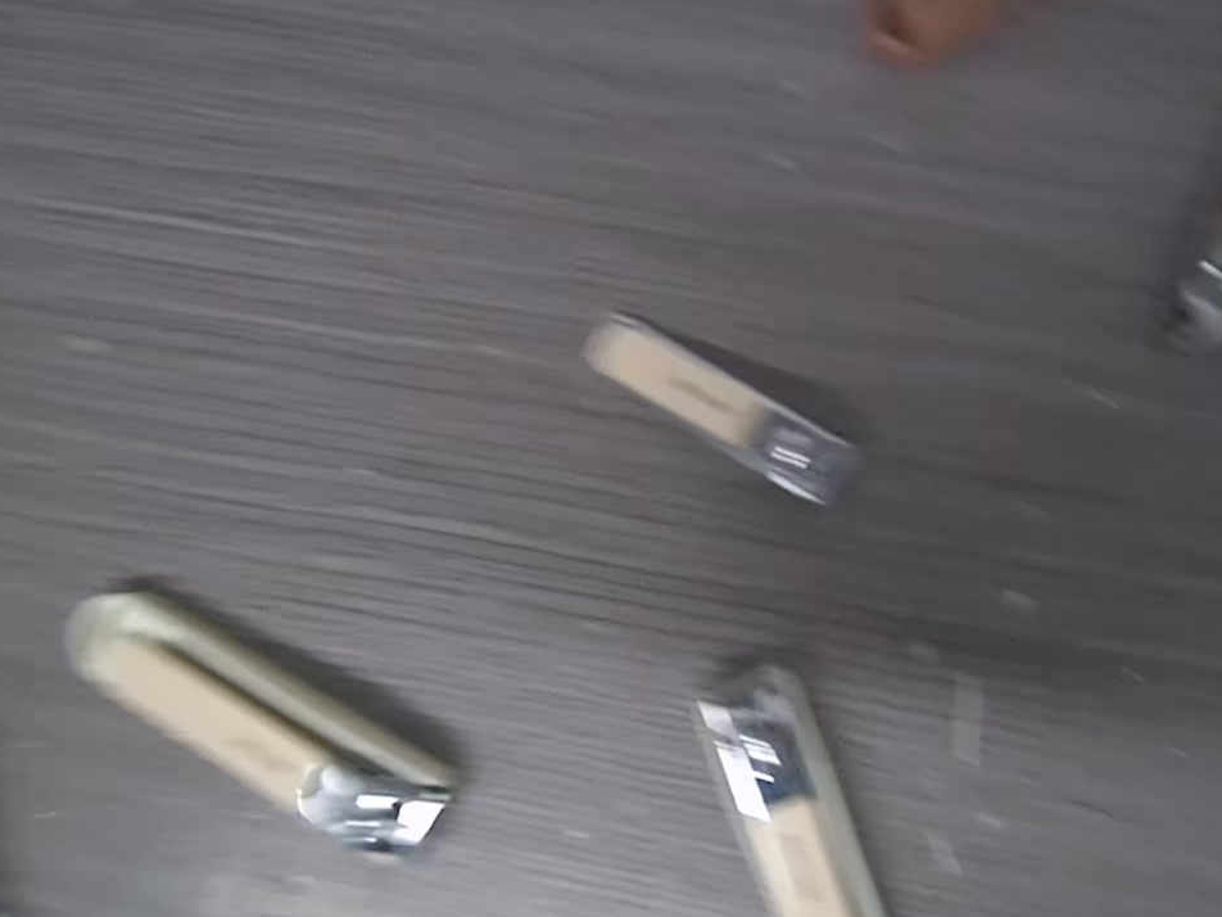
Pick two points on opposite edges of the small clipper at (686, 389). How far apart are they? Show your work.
Physical size ≈ 6.2 cm
Edges: (591, 335), (847, 482)
Size in the image = √((847 - 591)² + (482 - 335)²) = 295 px
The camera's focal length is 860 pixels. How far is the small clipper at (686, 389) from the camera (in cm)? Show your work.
Distance = focal length × physical size / size in the image = 860 × 6.2 / 295 = 18.1 cm
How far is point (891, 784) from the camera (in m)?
0.181
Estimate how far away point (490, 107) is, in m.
0.186
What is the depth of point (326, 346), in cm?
19.1
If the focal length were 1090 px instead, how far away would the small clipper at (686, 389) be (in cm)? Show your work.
Distance = focal length × physical size / size in the image = 1090 × 6.2 / 295 = 22.9 cm
